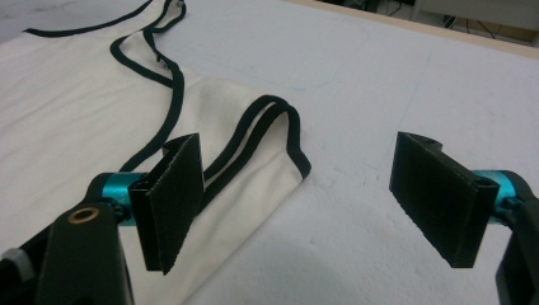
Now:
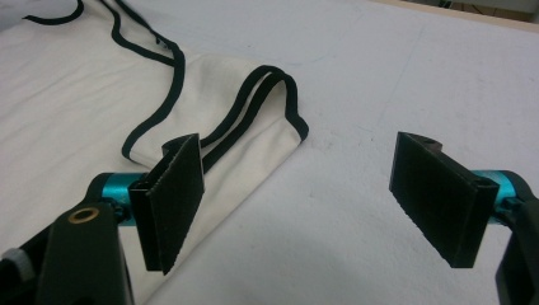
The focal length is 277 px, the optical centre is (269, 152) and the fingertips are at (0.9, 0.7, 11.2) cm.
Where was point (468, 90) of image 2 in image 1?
[478, 124]
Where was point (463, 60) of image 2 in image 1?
[472, 90]
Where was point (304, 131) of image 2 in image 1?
[306, 168]
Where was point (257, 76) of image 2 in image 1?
[259, 107]
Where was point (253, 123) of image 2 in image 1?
[252, 157]
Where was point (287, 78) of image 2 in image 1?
[291, 109]
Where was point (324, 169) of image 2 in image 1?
[326, 212]
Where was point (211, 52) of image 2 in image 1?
[212, 75]
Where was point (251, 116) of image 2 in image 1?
[250, 148]
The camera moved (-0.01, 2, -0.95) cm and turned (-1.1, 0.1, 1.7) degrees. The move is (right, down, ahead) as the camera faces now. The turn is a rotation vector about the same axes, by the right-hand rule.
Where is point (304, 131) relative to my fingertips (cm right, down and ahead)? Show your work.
Same point in image 1: (306, 168)
Lens distortion: small
With the camera's turn undone = (306, 168) rotated by (1.1, -0.1, -1.7) degrees = (306, 162)
Disparity in y = 162 − 131 = 31 px
Pixels from centre = 162 − 152 = 10 px
Depth = (focal length × move down − pixels from centre × move ahead) / disparity = (277 × 2 − 10 × (-0.95)) / 31 = (554 − (-9.5)) / 31 = 563.5 / 31 = 18.2 cm
Right of the camera = (x − centre x) × depth / focal length = (304 − 269) × 18.2 / 277 = 2.3 cm
Down from the camera = (y − centre y) × depth / focal length = (131 − 152) × 18.2 / 277 = -1.4 cm
Offset = (right, down, depth) − fingertips = (2.3, -1.4, 18.2) − (0.9, 0.7, 11.2) = (1.4, -2.1, 7.0) cm
Between the fingers? no
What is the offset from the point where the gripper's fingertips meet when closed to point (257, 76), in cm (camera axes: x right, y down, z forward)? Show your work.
Same point in image 1: (259, 107)
Lens distortion: small
With the camera's turn undone = (259, 107) rotated by (1.1, -0.1, -1.7) degrees = (257, 102)
Disparity in y = 102 − 76 = 26 px
Pixels from centre = 102 − 152 = -50 px
Depth = (focal length × move down − pixels from centre × move ahead) / disparity = (277 × 2 − (-50) × (-0.95)) / 26 = (554 − 47.5) / 26 = 506.5 / 26 = 19.5 cm
Right of the camera = (x − centre x) × depth / focal length = (257 − 269) × 19.5 / 277 = -0.8 cm
Down from the camera = (y − centre y) × depth / focal length = (76 − 152) × 19.5 / 277 = -5.4 cm
Offset = (right, down, depth) − fingertips = (-0.8, -5.4, 19.5) − (0.9, 0.7, 11.2) = (-1.7, -6.1, 8.3) cm
Between the fingers? no
